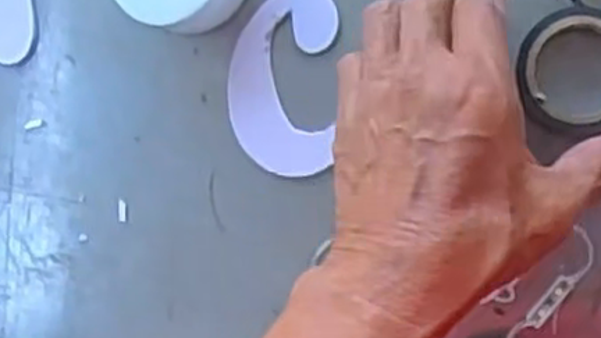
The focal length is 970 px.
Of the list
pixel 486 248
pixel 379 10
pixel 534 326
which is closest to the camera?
pixel 486 248

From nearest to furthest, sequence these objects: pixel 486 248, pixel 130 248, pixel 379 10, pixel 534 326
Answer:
pixel 486 248 → pixel 379 10 → pixel 534 326 → pixel 130 248

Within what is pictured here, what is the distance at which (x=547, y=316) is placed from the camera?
1.445 ft

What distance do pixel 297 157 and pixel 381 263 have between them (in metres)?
0.13

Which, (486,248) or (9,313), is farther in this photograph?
(9,313)

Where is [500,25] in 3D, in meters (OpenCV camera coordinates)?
(0.078, -0.056, 0.374)

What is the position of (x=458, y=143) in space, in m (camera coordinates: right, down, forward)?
(0.058, -0.009, 0.352)

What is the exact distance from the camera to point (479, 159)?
13.85 inches

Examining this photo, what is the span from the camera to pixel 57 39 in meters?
0.49

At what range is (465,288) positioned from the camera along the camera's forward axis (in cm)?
34.3

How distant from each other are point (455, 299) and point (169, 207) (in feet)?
0.61

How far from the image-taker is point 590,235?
0.44 meters

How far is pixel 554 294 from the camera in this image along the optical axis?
1.447 feet

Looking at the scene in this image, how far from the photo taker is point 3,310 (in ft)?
1.64

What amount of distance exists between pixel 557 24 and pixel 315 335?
189mm

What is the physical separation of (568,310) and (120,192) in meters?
0.22

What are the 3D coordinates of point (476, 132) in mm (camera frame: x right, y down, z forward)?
(65, -13, 352)

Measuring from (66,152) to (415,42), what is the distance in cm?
20.2

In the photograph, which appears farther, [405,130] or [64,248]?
[64,248]

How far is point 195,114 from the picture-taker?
47.7 centimetres

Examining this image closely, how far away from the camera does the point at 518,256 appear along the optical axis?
0.35 m

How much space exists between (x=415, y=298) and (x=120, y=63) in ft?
0.72

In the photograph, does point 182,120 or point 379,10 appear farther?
point 182,120
